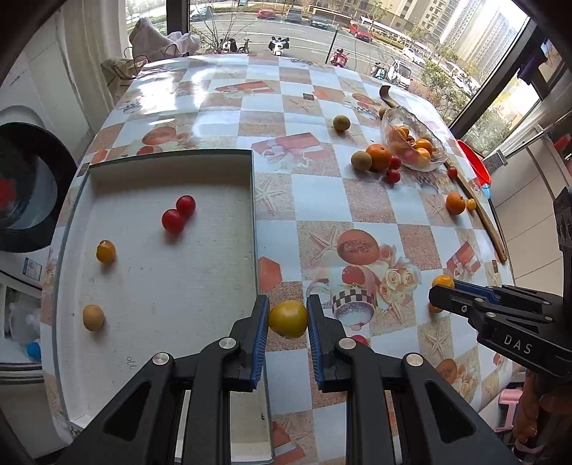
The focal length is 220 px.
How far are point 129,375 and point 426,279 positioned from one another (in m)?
0.340

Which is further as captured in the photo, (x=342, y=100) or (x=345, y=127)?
(x=342, y=100)

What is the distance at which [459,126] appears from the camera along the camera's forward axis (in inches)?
39.51

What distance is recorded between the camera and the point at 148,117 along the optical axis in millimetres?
257

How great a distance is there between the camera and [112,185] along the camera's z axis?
0.661 ft

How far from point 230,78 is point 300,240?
0.352 meters

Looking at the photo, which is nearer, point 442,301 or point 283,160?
point 442,301

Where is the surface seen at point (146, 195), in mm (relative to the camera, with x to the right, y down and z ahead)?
(-158, -55, 206)

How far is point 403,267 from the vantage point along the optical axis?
233 mm

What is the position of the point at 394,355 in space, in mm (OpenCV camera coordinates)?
(112, 117, 192)

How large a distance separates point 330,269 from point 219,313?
0.115m

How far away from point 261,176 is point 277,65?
326 millimetres

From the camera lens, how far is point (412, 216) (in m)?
0.267

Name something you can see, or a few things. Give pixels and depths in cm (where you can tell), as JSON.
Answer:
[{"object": "tan round fruit", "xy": [93, 317]}, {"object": "yellow tomato", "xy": [288, 319], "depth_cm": 10.7}, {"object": "white tray", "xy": [150, 286], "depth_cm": 17.3}]

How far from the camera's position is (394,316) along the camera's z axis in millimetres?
209

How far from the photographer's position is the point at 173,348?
15.7cm

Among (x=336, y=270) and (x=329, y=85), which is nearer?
(x=336, y=270)

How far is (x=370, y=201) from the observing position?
0.260 metres
